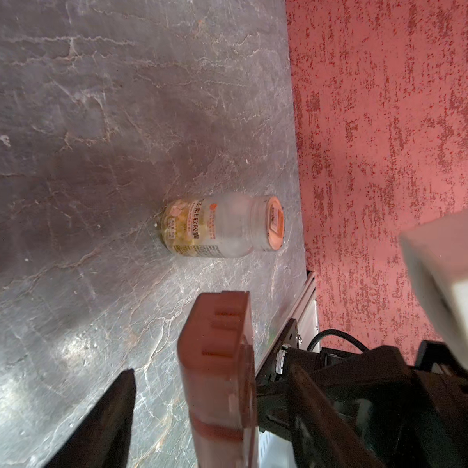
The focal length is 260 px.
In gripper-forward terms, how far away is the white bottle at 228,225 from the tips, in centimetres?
11.5 centimetres.

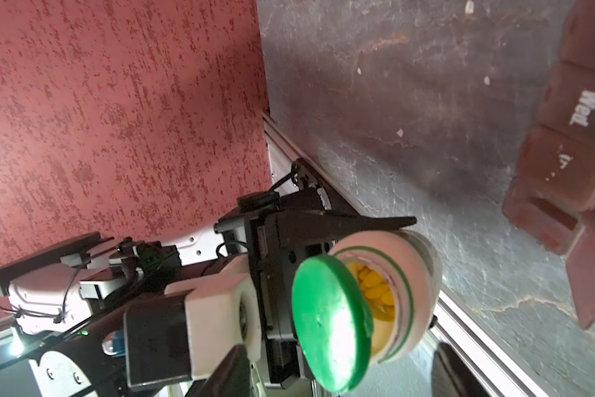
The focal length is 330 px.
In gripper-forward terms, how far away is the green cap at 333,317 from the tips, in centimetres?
1.3 centimetres.

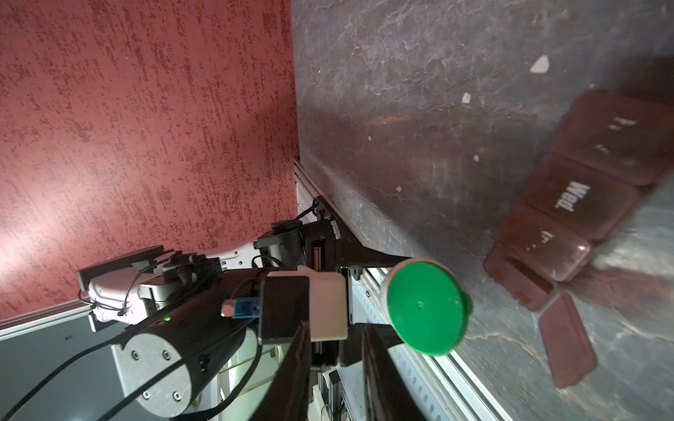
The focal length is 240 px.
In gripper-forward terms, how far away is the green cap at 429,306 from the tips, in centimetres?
1.9 centimetres.

